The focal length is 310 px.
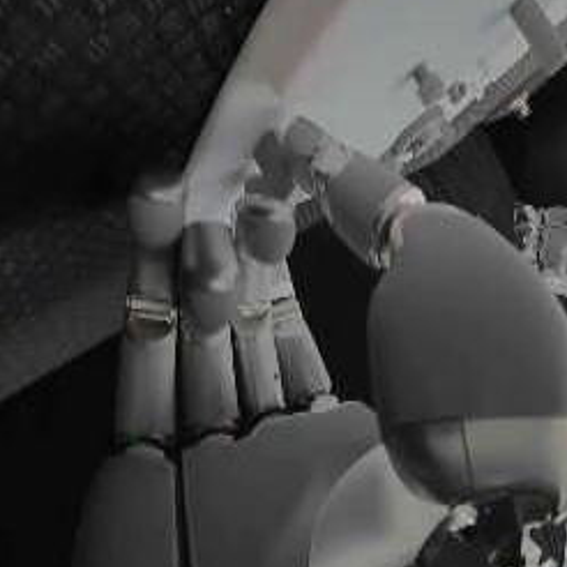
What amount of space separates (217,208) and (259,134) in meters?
0.05

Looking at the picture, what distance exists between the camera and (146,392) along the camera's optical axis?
0.09m

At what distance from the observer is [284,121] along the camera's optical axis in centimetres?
12.2

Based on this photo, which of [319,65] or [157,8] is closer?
[157,8]

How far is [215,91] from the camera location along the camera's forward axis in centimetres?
9.5

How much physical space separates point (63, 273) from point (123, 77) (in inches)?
3.52

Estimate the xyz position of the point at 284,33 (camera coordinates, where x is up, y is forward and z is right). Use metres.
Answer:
(0.054, 0.073, -0.001)

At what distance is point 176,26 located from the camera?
0.07 m

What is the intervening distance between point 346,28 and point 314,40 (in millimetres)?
10

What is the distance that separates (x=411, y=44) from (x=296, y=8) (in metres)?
0.05

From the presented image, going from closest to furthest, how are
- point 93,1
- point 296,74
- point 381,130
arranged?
point 93,1 → point 296,74 → point 381,130

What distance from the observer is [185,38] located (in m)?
0.07

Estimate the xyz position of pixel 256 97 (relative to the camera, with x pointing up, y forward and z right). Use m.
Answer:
(0.051, 0.099, -0.010)

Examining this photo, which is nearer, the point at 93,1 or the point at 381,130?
the point at 93,1

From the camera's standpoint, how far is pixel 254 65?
84mm

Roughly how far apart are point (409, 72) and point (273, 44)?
7.3cm

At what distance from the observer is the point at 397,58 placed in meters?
0.10

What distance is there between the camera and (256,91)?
0.10m

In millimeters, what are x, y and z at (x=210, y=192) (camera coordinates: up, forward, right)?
(33, 142, -35)

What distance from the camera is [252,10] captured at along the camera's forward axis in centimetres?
7.4

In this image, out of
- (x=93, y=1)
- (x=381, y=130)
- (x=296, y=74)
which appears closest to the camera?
(x=93, y=1)

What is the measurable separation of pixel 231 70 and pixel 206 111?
0.02 m

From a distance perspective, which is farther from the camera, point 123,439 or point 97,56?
point 123,439
